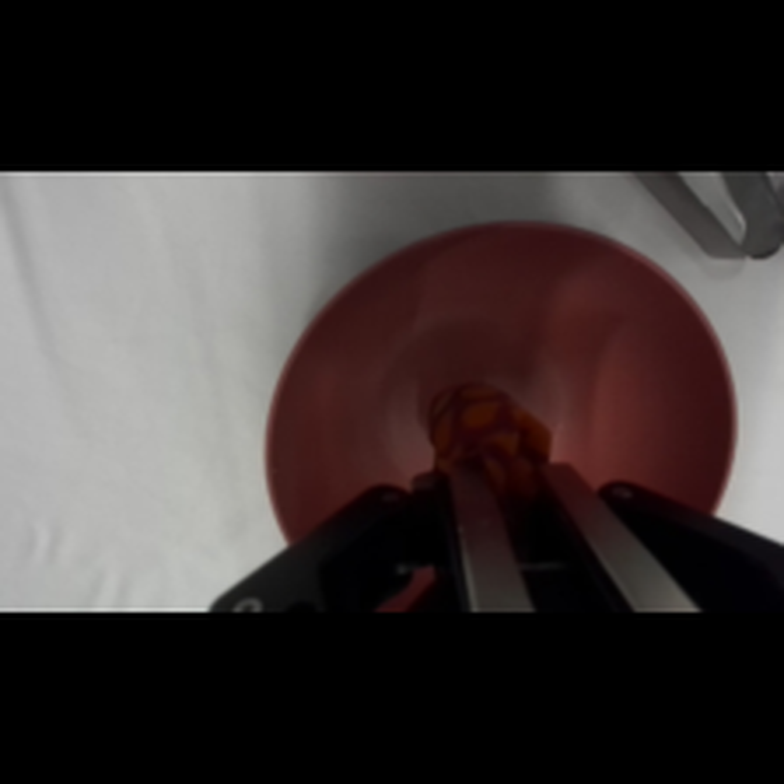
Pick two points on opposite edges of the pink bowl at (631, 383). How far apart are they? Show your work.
Physical size ≈ 15.8 cm
Opposite edges: (279, 391), (722, 358)
Apparent size = √((722 − 279)² + (391 − 358)²) = 444 px
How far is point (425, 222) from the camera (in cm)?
19.0
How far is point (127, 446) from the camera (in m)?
0.22
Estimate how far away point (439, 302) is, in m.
0.19
